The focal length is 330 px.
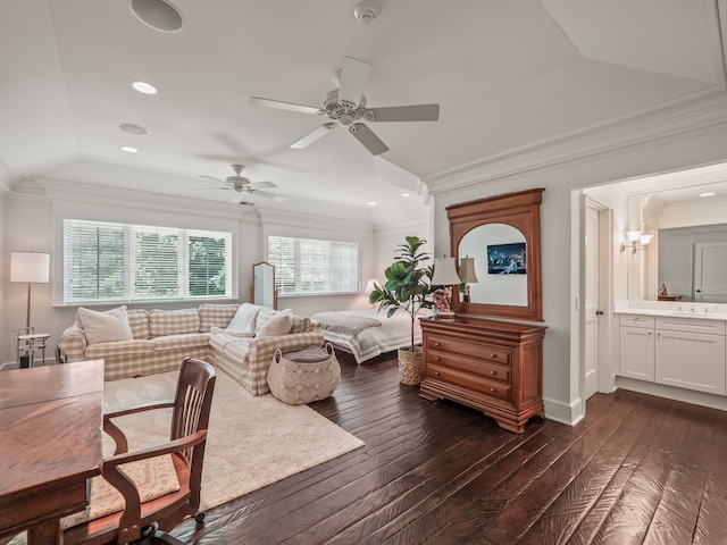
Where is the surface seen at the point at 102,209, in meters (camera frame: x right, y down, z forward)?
(-3.89, -0.94, 4.91)

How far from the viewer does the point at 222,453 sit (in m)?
2.43

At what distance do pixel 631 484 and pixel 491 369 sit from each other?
3.78 feet

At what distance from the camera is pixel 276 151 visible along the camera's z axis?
13.1 feet

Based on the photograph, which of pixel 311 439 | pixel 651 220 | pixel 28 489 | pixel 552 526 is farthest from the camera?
pixel 651 220

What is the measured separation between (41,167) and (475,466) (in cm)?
589

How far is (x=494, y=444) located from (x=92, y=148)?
546 centimetres

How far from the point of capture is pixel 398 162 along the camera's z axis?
405 cm

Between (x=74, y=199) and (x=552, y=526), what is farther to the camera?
(x=74, y=199)

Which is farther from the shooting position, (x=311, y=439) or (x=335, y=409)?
(x=335, y=409)

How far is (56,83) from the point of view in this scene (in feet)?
8.46

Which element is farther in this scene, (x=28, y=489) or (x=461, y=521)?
(x=461, y=521)

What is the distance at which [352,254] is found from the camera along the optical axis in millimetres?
7855

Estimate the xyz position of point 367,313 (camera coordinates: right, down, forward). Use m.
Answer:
(0.07, 0.78, 6.18)

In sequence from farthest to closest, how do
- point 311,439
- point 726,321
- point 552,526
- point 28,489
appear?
point 726,321 > point 311,439 > point 552,526 > point 28,489

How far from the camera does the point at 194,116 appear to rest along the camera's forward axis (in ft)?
10.3

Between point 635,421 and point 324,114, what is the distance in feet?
12.5

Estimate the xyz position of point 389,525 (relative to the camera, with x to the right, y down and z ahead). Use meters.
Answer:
(0.14, 1.37, 1.78)

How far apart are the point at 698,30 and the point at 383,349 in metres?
4.34

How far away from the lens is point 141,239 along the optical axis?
17.1 feet

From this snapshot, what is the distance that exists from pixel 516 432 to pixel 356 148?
3328 mm

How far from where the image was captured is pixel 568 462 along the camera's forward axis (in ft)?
7.77

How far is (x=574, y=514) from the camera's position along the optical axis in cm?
186
